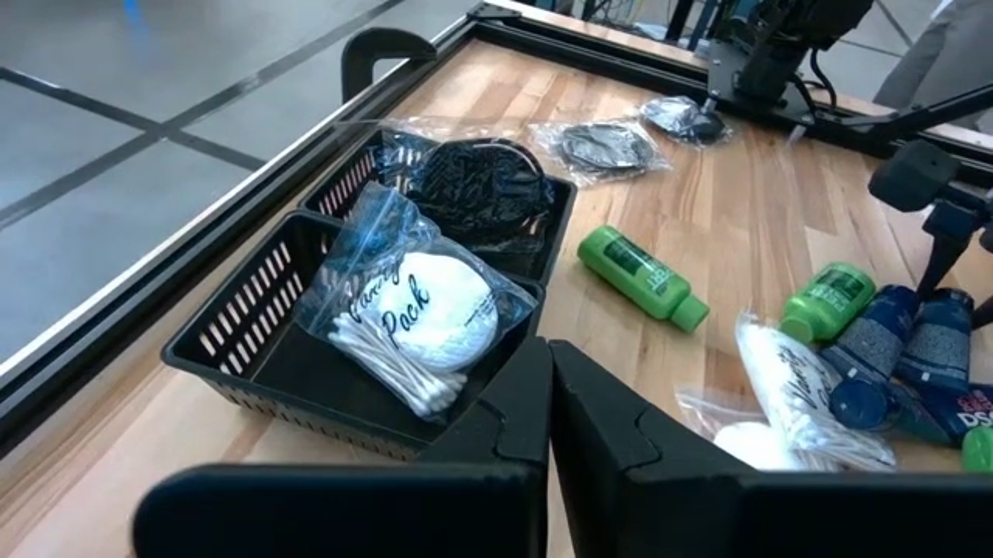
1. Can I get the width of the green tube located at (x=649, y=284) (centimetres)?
Probably around 3.3 cm.
